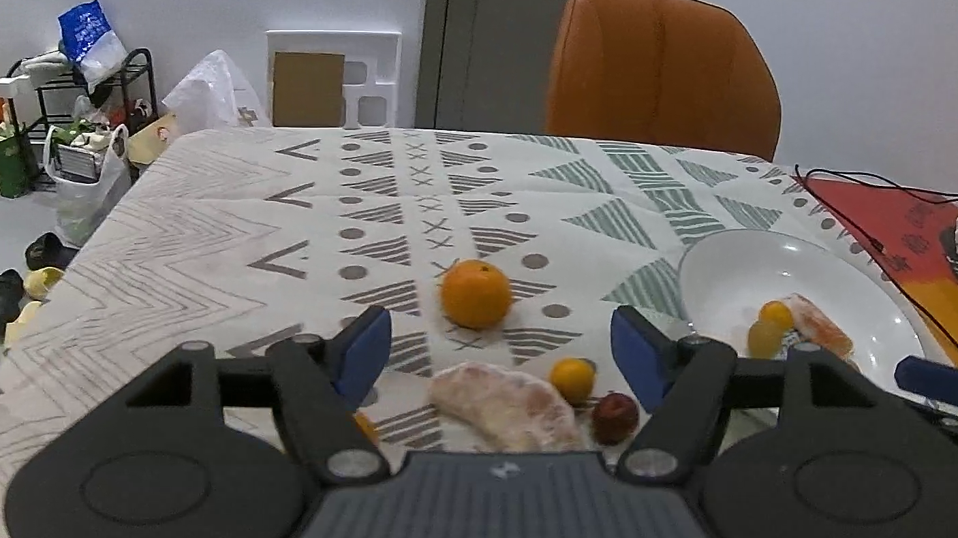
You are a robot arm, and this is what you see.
Please tell me whether the orange at 476,298 or the white plate at 734,270 is farther from the camera.

white plate

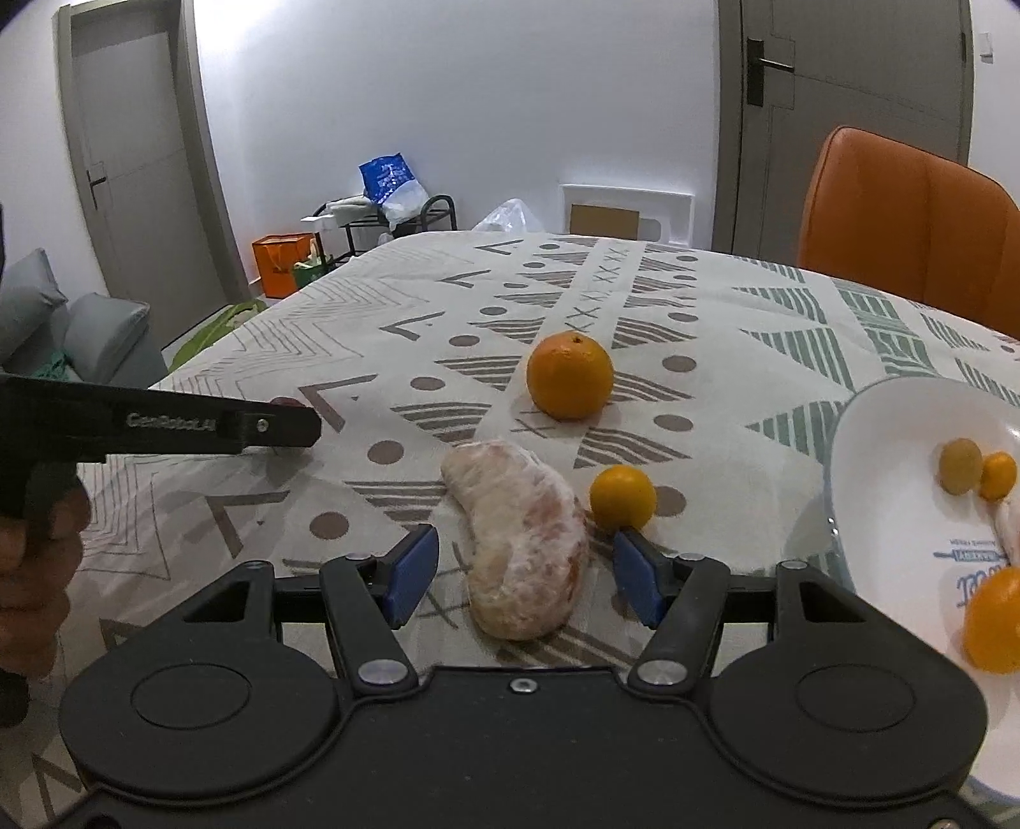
Please tell me whether the yellow fruit at 621,496 or the orange at 568,366 is farther from the camera.

orange

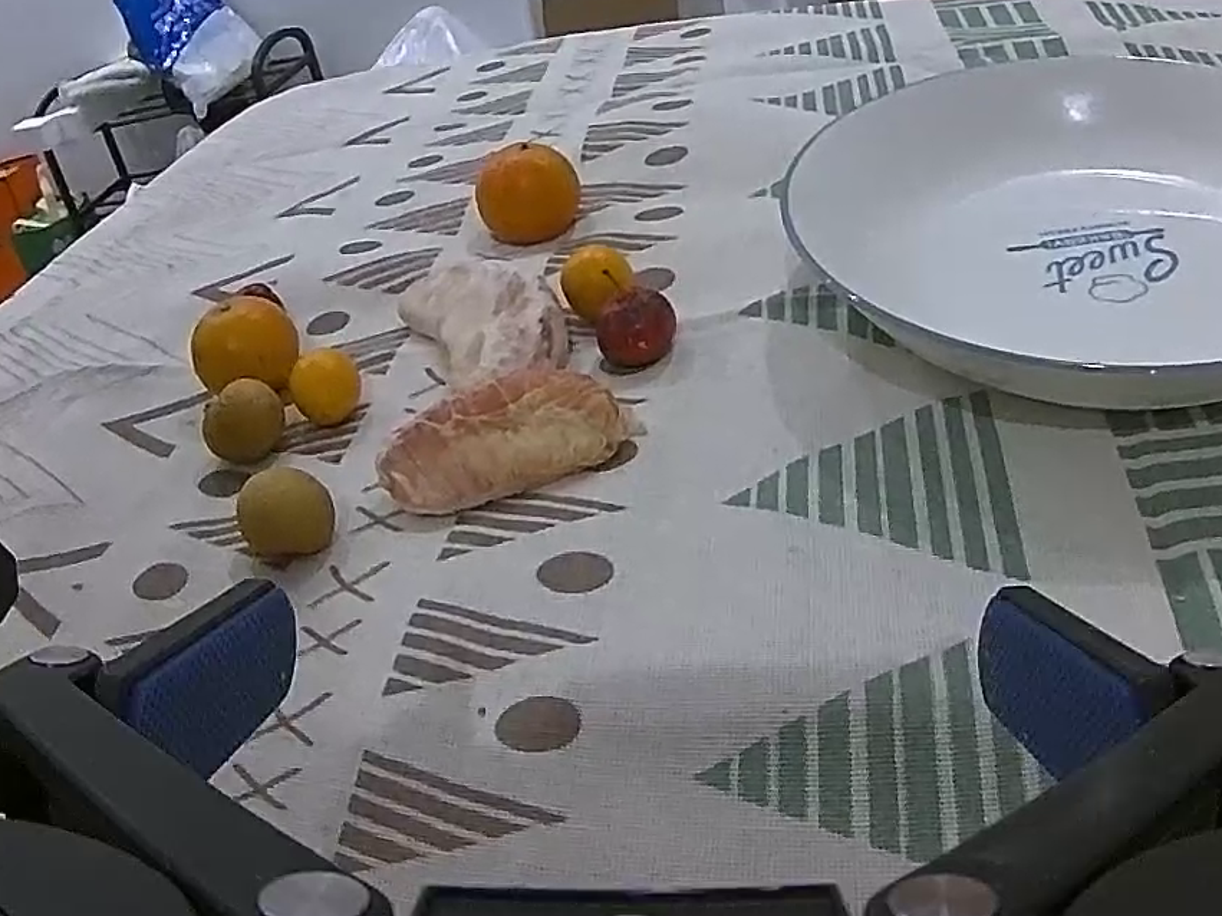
Please tell me whether the white bowl at 1099,233 or the orange at 524,193 is farther from the camera.

orange

